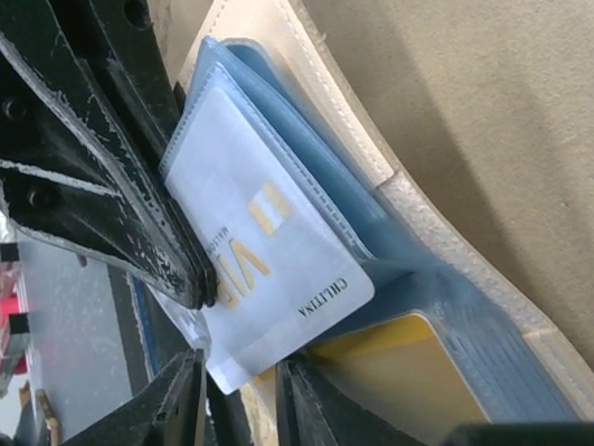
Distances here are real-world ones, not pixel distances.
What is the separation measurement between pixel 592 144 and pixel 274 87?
73mm

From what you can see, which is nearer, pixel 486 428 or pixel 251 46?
pixel 486 428

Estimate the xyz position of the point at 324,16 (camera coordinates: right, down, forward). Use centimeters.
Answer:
(0.9, -7.5, 20.7)

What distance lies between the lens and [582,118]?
133mm

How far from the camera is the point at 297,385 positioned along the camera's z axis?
0.363 ft

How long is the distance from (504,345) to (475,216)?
0.048m

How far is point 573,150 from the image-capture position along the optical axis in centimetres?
13.5

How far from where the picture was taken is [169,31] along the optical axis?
1.048 feet

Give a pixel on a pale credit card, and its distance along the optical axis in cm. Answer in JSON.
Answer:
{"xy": [271, 245], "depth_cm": 12.3}

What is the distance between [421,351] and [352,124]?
5.0 centimetres

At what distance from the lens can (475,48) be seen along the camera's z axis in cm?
15.5

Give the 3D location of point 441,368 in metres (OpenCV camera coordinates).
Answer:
(0.030, 0.030, 0.119)

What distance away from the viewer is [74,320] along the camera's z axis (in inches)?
20.57

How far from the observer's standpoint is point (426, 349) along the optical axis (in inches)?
4.75

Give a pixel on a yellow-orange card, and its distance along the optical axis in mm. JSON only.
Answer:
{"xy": [402, 373], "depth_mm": 126}

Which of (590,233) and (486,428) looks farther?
(590,233)

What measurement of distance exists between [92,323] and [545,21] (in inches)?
16.71

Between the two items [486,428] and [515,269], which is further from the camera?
[515,269]

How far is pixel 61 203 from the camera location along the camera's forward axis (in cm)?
17.5
